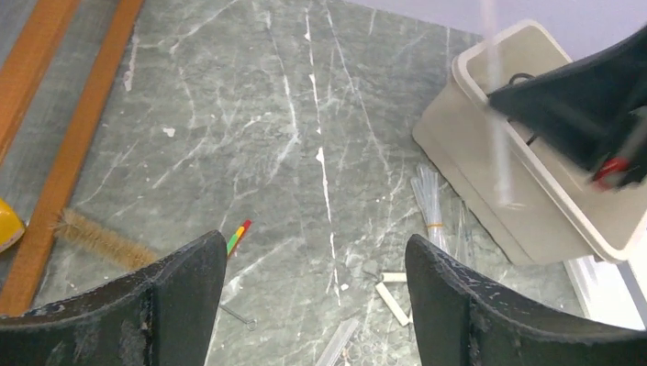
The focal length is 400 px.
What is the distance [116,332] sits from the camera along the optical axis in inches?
2.88

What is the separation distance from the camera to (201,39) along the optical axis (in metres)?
0.508

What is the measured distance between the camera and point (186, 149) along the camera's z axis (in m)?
0.442

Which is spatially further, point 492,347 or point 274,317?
point 274,317

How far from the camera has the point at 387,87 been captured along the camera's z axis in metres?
0.594

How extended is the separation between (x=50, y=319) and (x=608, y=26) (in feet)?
3.150

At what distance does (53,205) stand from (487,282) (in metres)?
0.377

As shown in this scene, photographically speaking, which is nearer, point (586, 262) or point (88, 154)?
point (88, 154)

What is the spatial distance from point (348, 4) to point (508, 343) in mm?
657

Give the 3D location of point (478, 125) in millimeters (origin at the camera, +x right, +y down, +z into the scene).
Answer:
(180, -67, 458)

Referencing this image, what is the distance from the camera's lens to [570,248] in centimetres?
44.0

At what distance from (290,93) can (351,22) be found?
187mm

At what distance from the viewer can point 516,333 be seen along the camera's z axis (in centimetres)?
6.0

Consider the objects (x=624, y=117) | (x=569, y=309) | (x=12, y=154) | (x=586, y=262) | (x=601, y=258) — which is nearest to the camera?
(x=624, y=117)

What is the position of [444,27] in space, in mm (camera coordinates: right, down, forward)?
(216, -278, 706)

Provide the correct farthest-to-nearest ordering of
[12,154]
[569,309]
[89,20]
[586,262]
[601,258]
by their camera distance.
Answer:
1. [586,262]
2. [569,309]
3. [89,20]
4. [601,258]
5. [12,154]

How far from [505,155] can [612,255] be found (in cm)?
15.1

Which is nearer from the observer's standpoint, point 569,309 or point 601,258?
point 601,258

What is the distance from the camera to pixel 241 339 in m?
0.381

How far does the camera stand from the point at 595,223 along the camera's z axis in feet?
1.710

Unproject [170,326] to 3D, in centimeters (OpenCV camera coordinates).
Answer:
(-3.8, 3.5, 9.7)

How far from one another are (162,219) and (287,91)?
0.230 metres

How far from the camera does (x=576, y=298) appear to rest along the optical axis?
55.9 centimetres
